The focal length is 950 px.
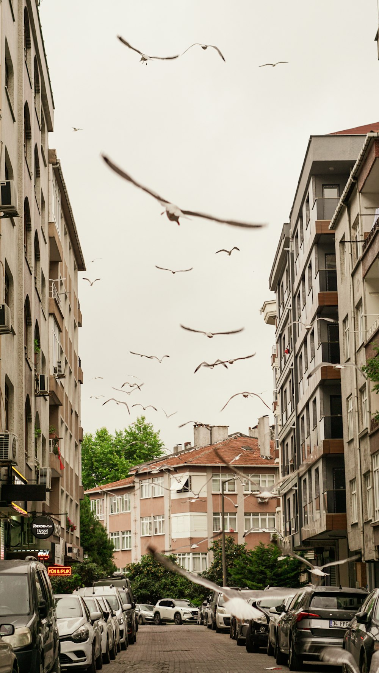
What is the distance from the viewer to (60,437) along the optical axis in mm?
43219

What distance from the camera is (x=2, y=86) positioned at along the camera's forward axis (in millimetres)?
24125

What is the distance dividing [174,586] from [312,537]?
30.7m

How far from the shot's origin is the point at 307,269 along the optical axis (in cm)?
4484

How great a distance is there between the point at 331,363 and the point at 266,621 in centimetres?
1677

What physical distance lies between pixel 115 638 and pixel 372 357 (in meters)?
11.6

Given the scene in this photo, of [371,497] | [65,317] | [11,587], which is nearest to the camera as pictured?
[11,587]

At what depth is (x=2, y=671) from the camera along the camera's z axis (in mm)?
10023

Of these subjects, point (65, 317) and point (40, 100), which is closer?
point (40, 100)

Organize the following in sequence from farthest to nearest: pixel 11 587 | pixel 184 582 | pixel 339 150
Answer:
1. pixel 184 582
2. pixel 339 150
3. pixel 11 587

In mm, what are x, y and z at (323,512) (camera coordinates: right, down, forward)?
(5441, 7152, 38562)

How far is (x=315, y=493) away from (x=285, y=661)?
805 inches

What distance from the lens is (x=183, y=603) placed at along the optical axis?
6372cm

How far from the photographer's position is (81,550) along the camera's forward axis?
5784cm

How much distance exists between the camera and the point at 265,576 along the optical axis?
44.0 meters

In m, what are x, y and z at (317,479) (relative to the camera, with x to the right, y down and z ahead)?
(5.55, 6.20, 41.19)

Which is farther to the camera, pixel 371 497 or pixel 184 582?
pixel 184 582

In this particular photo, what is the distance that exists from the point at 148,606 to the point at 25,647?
55981mm

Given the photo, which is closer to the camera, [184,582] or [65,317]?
[65,317]

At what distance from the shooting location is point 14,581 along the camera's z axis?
12977 mm

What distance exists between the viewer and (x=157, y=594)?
7019 cm

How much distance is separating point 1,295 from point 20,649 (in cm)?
1190

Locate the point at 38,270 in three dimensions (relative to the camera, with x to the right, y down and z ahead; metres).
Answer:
(-5.41, -2.35, 34.12)
